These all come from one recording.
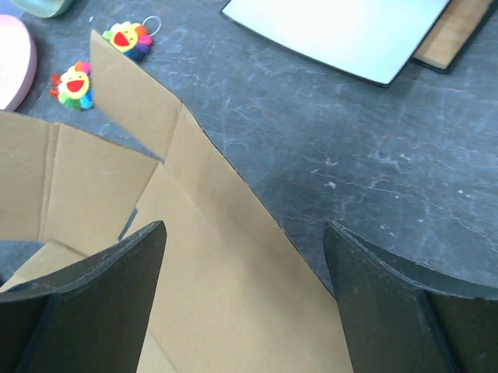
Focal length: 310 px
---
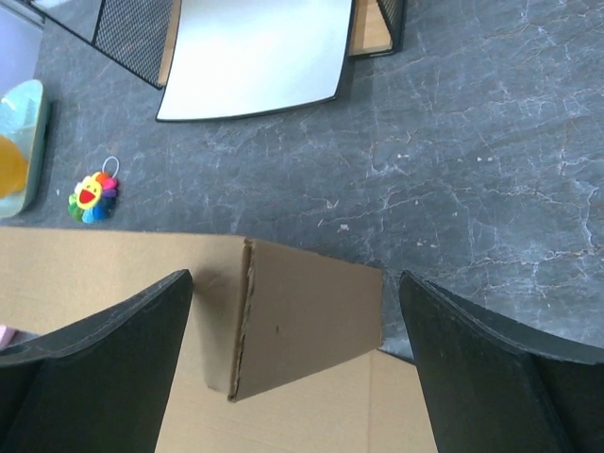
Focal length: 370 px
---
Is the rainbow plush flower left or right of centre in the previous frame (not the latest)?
Left.
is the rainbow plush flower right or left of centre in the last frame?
Left.
